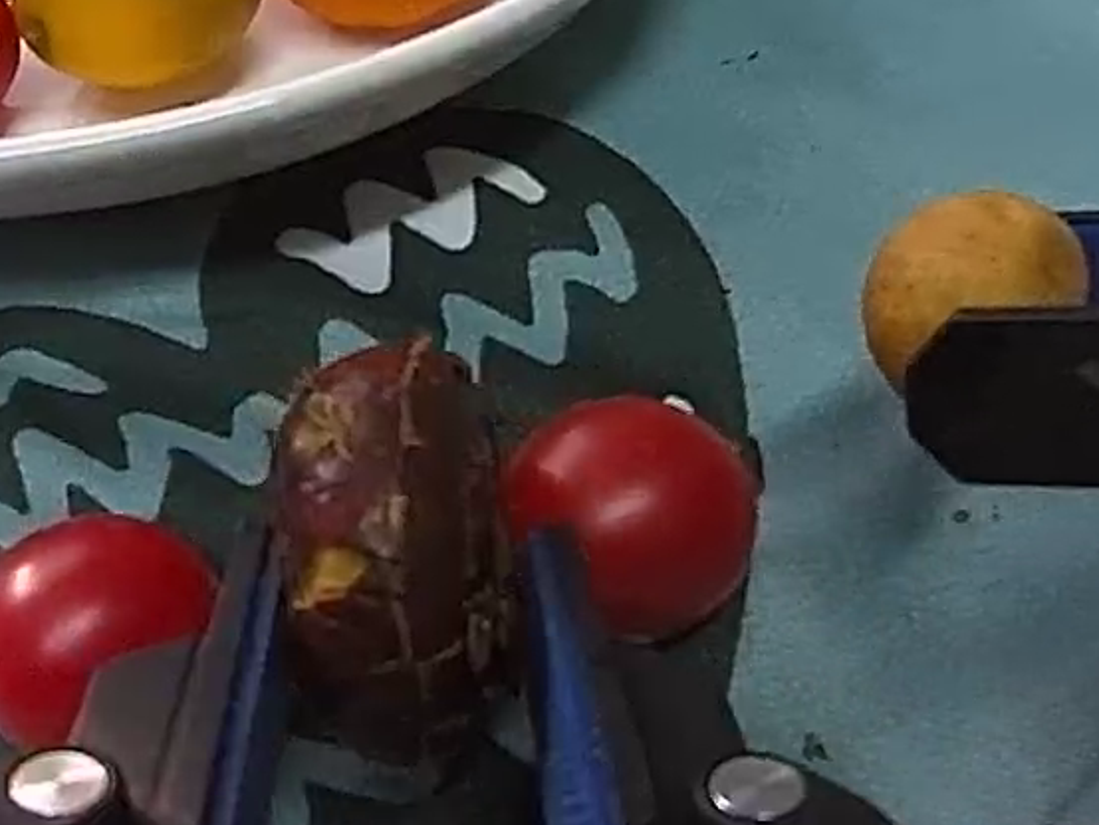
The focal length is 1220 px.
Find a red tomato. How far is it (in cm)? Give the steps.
Pixel: (649, 486)
Edges: (552, 418), (730, 596)
Size in pixels = √((730 - 552)² + (596 - 418)²) = 252 px
Physical size ≈ 2.9 cm
Distance from the camera = focal length · physical size / size in pixels = 1220 · 2.9 / 252 = 14.0 cm
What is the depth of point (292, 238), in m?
0.188
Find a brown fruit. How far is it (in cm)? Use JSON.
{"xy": [969, 252], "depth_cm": 12.0}
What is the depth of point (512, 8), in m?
0.171
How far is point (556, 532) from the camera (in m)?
0.119
